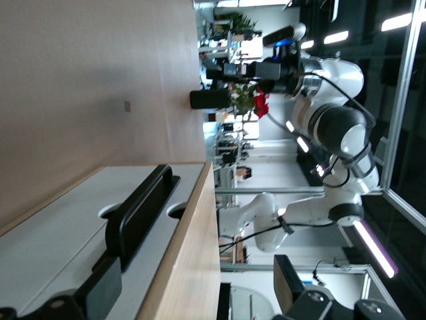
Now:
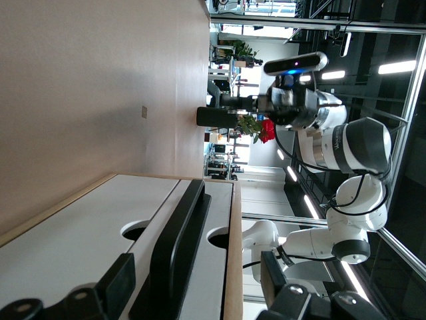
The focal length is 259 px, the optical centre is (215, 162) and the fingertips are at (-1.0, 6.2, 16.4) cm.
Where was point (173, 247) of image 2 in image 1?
[122, 220]
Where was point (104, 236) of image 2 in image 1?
[85, 219]
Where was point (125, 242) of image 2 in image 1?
[101, 221]
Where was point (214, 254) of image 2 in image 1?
[168, 224]
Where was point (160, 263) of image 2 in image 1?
[112, 232]
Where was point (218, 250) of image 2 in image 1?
[172, 220]
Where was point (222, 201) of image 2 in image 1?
[190, 180]
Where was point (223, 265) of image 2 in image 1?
[173, 231]
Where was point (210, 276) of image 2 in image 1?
[159, 240]
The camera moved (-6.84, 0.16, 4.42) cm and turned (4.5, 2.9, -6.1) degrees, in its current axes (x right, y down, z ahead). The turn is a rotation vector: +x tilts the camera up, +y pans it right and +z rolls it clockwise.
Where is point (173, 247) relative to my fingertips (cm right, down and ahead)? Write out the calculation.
Match in image 1: (122, 220)
Lens distortion: small
With the camera's turn undone = (122, 220) rotated by (-4.5, -2.9, 6.1) degrees = (98, 232)
Parallax in x = 98 - 173 = -75 px
Pixels from centre = 98 - 215 = -117 px
Depth = (focal length * move right - pixels from centre * move ahead) / parallax = (259 * (-6.84) - (-117) * 4.42) / (-75) = (-1771.56 - (-517.14)) / (-75) = -1254.42 / (-75) = 16.7 cm
Right of the camera = (x - centre x) * depth / focal length = (173 - 215) * 16.7 / 259 = -2.7 cm
Down from the camera = (y - centre y) * depth / focal length = (247 - 162) * 16.7 / 259 = 5.5 cm
Offset = (right, down, depth) - fingertips = (-2.7, 5.5, 16.7) - (-1.0, 6.2, 16.4) = (-1.7, -0.7, 0.3) cm
If I closed now, would that point be between the fingertips? yes
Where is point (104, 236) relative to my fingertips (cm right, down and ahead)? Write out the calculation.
Match in image 1: (85, 219)
Lens distortion: small
With the camera's turn undone = (85, 219) rotated by (-4.5, -2.9, 6.1) degrees = (59, 227)
Parallax in x = 59 - 104 = -45 px
Pixels from centre = 59 - 215 = -156 px
Depth = (focal length * move right - pixels from centre * move ahead) / parallax = (259 * (-6.84) - (-156) * 4.42) / (-45) = (-1771.56 - (-689.52)) / (-45) = -1082.04 / (-45) = 24.0 cm
Right of the camera = (x - centre x) * depth / focal length = (104 - 215) * 24.0 / 259 = -10.3 cm
Down from the camera = (y - centre y) * depth / focal length = (236 - 162) * 24.0 / 259 = 6.9 cm
Offset = (right, down, depth) - fingertips = (-10.3, 6.9, 24.0) - (-1.0, 6.2, 16.4) = (-9.3, 0.7, 7.6) cm
If I closed now, would that point be between the fingertips? no
